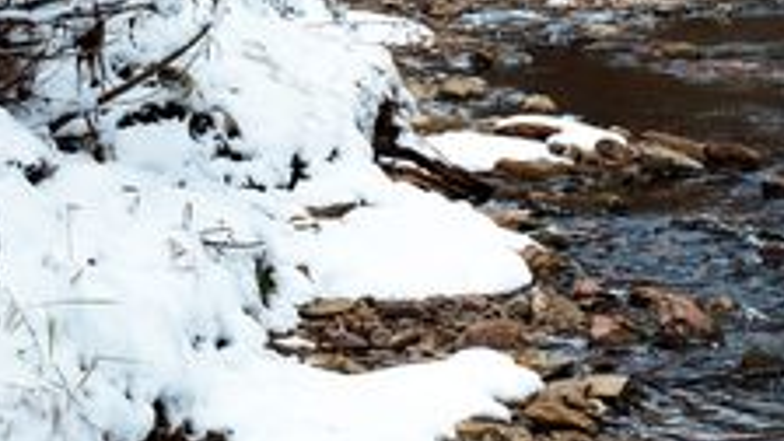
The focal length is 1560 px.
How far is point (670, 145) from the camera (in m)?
7.645
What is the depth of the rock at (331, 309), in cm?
478.1
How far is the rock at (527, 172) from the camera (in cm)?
716.4
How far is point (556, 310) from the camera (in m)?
4.957
